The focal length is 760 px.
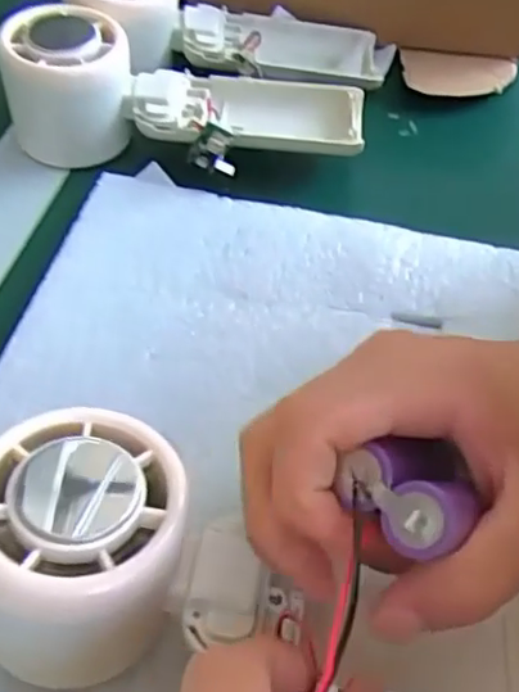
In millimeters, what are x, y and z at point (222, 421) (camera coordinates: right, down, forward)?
(-13, 26, 270)

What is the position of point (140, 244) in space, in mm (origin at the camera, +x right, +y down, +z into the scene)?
(-50, -43, 323)

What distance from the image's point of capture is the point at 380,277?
31.1cm

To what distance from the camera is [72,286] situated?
0.307 m

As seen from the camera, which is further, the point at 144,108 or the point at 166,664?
the point at 144,108

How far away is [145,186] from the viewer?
1.120ft

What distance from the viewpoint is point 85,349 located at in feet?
0.938

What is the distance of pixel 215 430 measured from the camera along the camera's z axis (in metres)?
0.267

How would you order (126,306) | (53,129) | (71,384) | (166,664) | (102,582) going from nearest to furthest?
(102,582) → (166,664) → (71,384) → (126,306) → (53,129)

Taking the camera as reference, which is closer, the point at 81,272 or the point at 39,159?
the point at 81,272

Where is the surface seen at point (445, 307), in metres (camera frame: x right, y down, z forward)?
(0.075, -0.016, 0.305)

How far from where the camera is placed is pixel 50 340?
288 millimetres

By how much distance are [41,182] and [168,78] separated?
0.078 meters

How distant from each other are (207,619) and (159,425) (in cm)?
8.2

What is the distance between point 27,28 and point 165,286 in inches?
5.43

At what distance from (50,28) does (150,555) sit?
0.831ft

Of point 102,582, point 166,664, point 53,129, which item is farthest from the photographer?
point 53,129

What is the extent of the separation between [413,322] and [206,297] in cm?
8.3

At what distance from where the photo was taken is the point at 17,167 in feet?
1.191

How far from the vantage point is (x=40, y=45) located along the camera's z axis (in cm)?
33.0

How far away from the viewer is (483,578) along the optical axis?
7.46 inches

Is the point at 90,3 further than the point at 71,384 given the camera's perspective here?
Yes

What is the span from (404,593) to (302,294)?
5.53 inches
